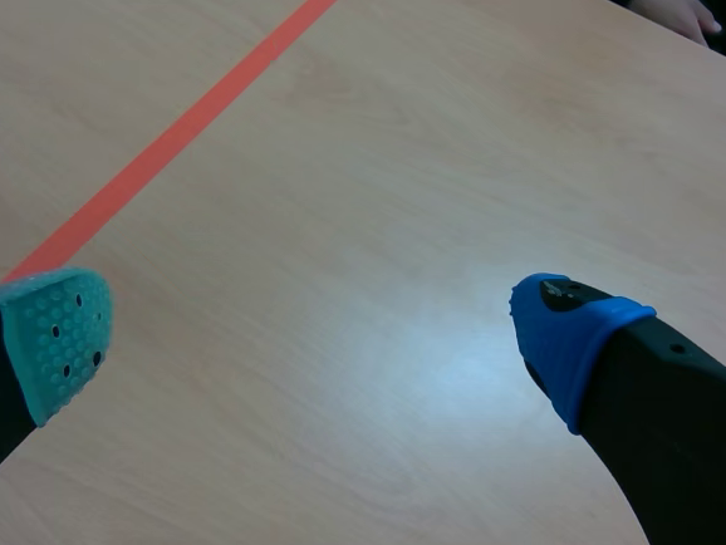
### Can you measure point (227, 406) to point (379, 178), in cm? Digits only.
19

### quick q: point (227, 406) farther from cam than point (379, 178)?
no

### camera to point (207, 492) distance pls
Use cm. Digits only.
25

